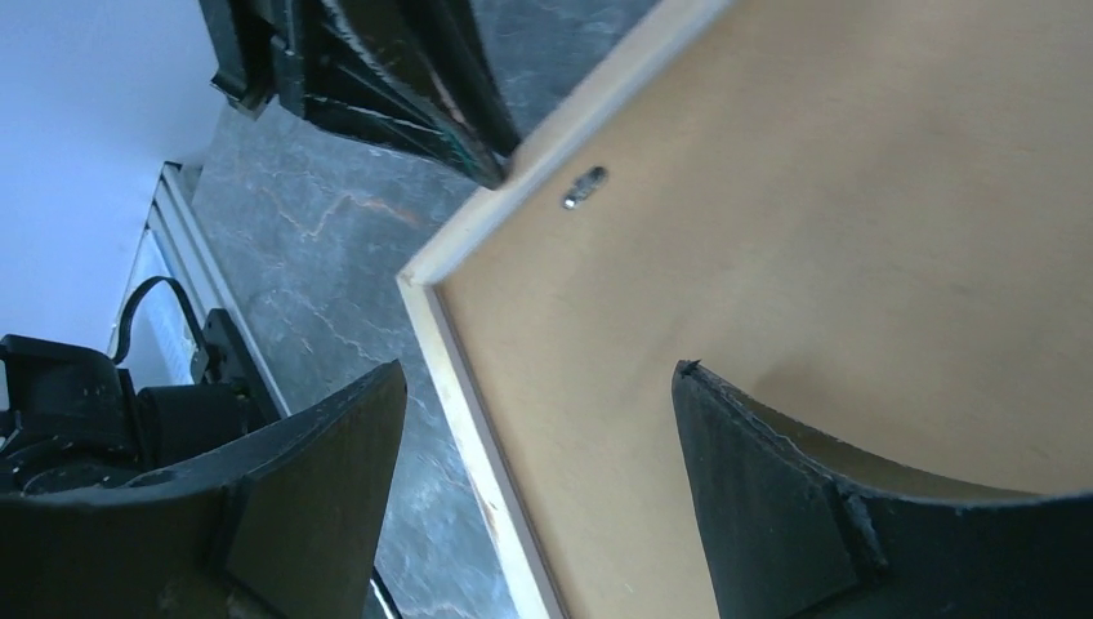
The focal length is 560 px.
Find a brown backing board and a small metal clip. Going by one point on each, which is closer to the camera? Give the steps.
Brown backing board: at (829, 237), depth: about 16.3 cm
Small metal clip: at (585, 183), depth: about 21.9 cm
Depths: 16.3 < 21.9
Closer to the camera: brown backing board
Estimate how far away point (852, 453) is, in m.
0.085
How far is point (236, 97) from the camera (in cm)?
19.0
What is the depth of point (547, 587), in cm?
21.8
